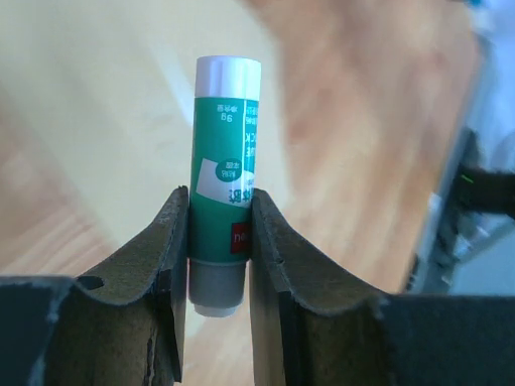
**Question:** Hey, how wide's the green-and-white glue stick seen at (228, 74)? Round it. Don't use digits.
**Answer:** Two centimetres.

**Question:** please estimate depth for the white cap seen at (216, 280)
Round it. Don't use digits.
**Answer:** Twelve centimetres.

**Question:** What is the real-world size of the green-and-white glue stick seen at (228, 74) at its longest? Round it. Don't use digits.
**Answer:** Eight centimetres.

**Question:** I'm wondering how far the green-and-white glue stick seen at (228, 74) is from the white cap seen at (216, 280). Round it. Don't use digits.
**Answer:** Six centimetres.

